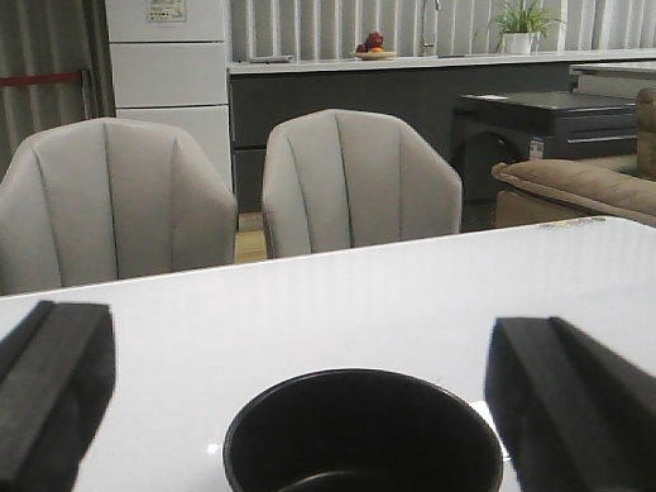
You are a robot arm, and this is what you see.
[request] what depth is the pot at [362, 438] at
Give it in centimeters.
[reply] 47.5 cm.
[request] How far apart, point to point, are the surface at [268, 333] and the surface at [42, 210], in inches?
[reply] 28.3 in.
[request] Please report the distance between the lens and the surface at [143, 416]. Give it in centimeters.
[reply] 56.4 cm.
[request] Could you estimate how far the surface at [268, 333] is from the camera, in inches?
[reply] 28.3 in.
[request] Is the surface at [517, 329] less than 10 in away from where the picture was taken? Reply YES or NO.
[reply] YES.
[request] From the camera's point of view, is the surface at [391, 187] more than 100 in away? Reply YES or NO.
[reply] NO.
